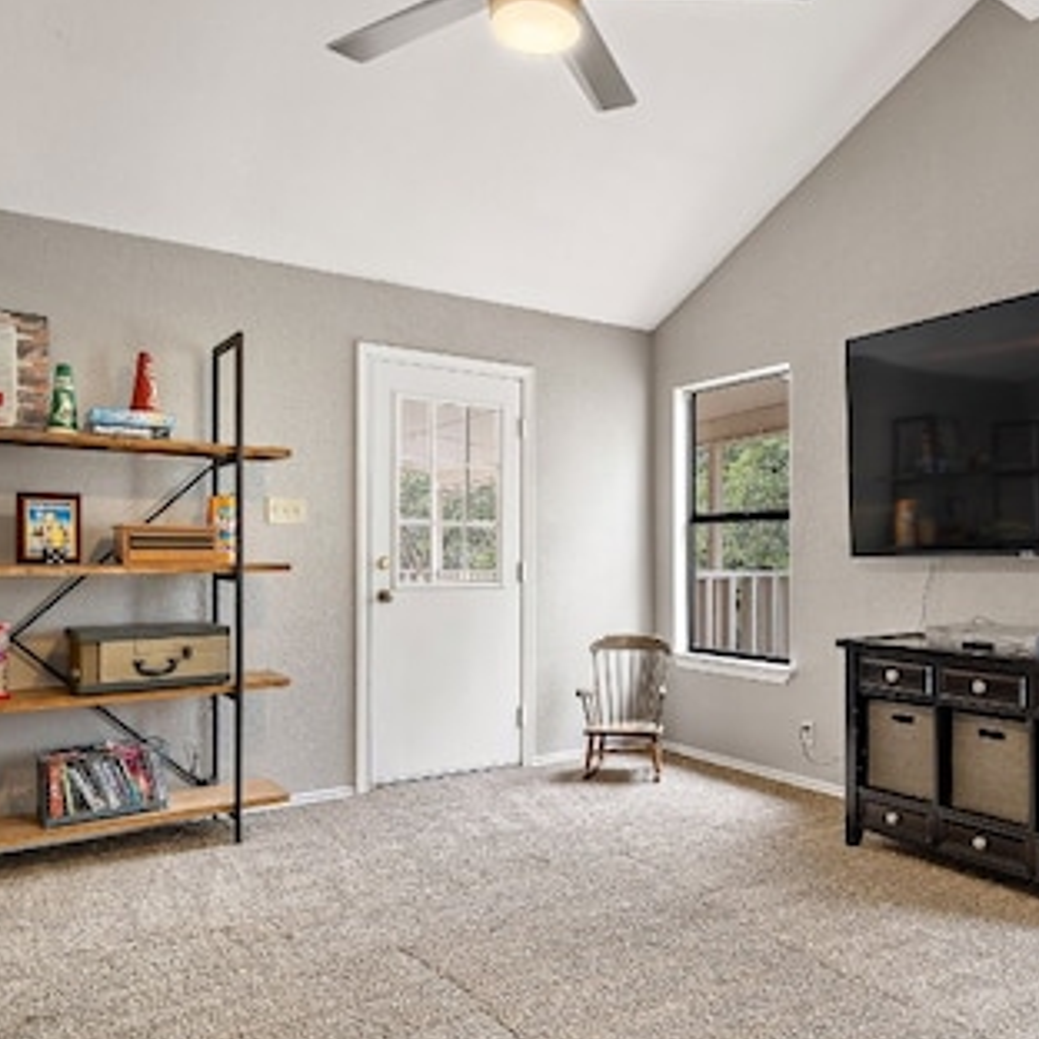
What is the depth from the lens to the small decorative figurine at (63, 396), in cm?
350.2
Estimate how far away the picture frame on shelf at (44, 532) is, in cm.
358.8
